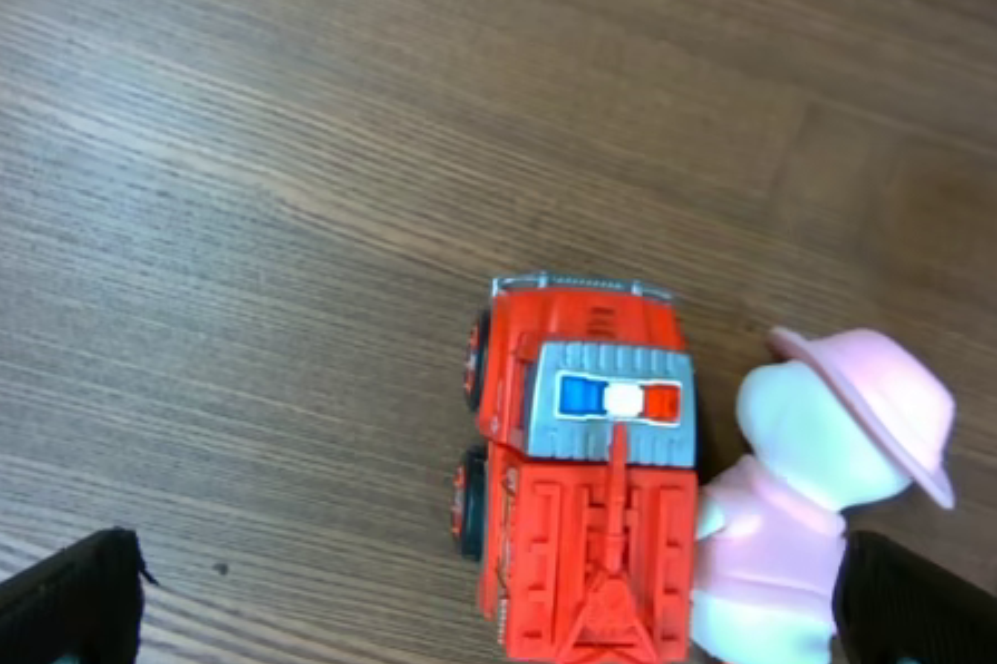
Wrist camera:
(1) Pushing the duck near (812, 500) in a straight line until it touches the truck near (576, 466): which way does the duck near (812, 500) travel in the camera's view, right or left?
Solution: Left.
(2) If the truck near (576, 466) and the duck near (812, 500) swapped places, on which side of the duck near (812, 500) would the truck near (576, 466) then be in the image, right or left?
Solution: Right.
